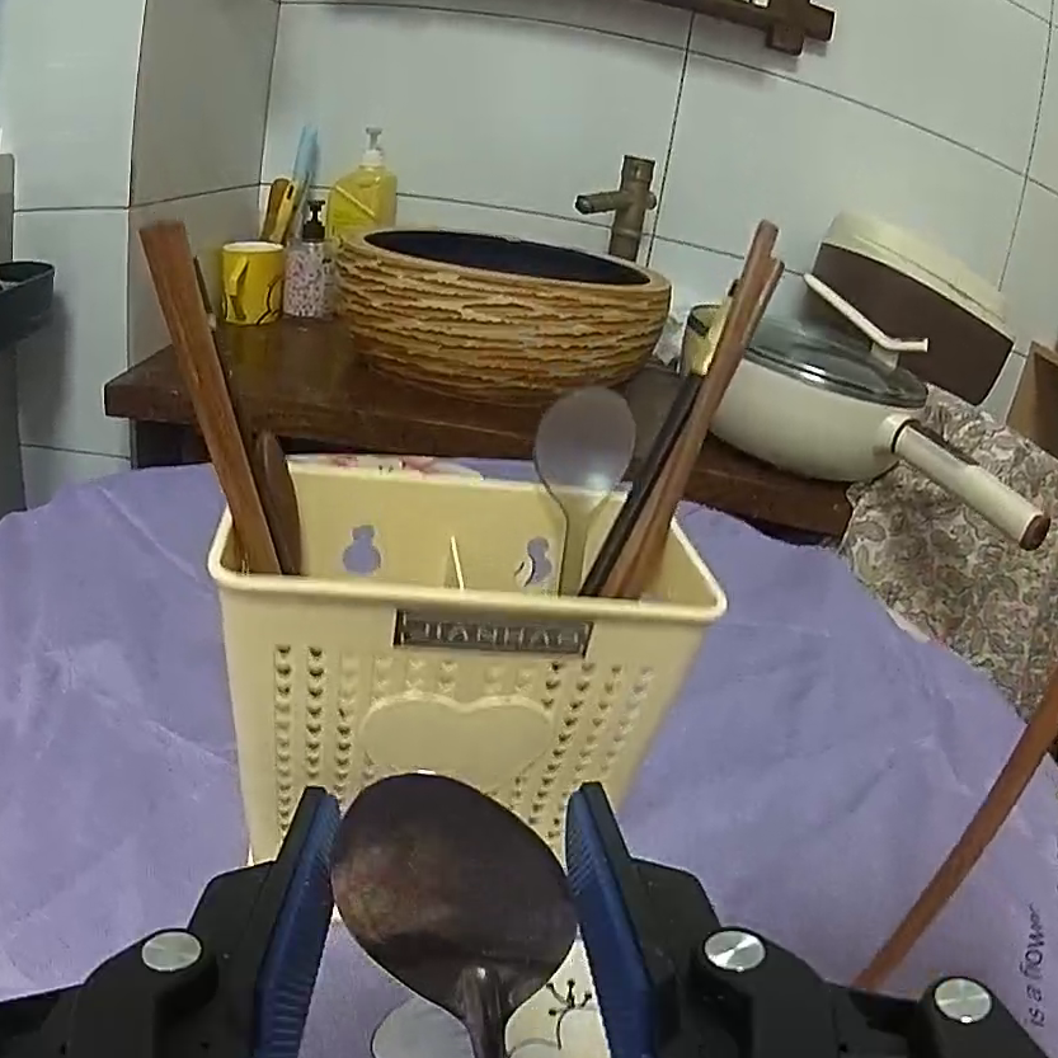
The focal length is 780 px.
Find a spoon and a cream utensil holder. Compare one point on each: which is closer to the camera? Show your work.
Spoon: pixel (448, 892), depth ≈ 11.5 cm
Cream utensil holder: pixel (421, 639), depth ≈ 20.4 cm
Comparison: 11.5 < 20.4
Closer: spoon
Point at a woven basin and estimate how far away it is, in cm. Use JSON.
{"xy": [492, 319], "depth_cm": 70.3}
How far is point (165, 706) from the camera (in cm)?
35.5
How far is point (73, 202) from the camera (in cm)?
69.3
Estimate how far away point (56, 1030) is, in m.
0.067
